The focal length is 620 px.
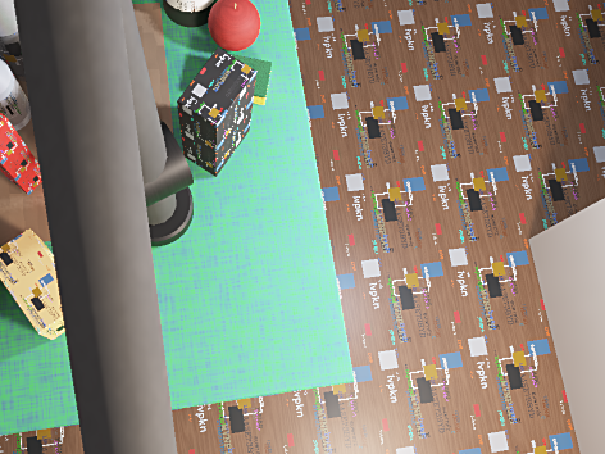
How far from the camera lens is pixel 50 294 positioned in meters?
0.783

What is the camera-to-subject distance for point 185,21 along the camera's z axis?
98.8cm

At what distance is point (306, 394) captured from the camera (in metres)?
1.557

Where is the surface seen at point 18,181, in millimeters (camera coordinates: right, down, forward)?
(-390, -63, 840)

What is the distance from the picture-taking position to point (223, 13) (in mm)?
937

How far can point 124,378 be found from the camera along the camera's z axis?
15.82 inches

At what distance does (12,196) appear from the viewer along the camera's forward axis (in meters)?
0.886

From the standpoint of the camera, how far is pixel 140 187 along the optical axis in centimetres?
41.5

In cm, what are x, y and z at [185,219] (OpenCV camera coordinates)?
(-16.6, -1.0, 87.5)

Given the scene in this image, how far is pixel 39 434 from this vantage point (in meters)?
1.440

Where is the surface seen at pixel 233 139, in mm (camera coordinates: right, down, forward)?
(-99, -125, 901)

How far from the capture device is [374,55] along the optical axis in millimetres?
1862
